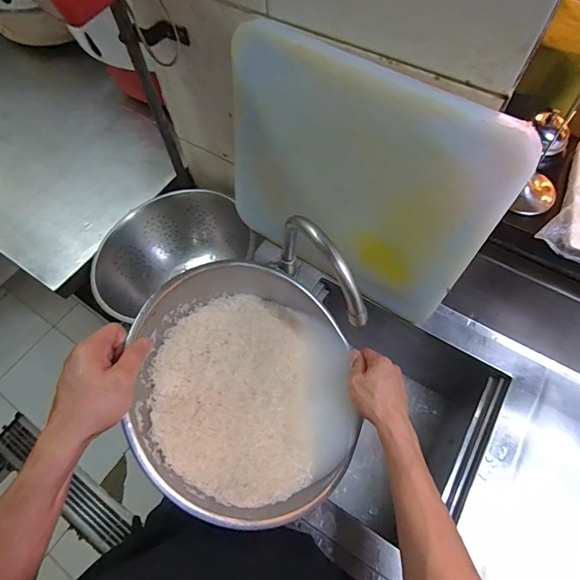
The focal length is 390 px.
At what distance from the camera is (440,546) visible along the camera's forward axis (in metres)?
0.376

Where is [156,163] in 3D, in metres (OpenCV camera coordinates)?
(-0.314, -0.297, 0.909)

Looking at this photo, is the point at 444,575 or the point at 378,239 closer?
the point at 444,575

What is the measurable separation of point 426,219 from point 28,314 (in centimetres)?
177.6

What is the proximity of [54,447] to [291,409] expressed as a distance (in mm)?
281

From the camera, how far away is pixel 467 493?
54.1 cm

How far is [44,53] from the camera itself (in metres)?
1.166

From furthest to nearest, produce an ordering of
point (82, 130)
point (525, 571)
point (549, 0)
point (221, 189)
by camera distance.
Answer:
point (82, 130) → point (221, 189) → point (525, 571) → point (549, 0)

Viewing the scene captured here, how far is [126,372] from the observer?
36.2 centimetres

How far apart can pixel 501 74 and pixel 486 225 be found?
157 millimetres

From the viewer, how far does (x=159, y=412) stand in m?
0.455

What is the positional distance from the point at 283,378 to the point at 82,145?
2.627 ft

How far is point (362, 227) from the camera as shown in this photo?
0.561 metres

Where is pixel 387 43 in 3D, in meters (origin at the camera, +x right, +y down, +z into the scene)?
(0.107, -0.270, 0.422)

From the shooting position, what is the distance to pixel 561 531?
52.0 centimetres

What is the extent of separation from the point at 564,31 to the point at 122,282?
2.840 ft

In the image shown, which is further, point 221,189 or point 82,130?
point 82,130

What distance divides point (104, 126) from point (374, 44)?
78.4 centimetres

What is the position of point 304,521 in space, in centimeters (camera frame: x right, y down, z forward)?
(1.9, 31.4, 52.3)

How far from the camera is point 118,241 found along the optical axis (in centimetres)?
81.9

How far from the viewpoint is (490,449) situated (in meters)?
0.561

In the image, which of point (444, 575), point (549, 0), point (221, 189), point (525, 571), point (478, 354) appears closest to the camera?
point (549, 0)

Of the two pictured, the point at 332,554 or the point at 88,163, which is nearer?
the point at 332,554
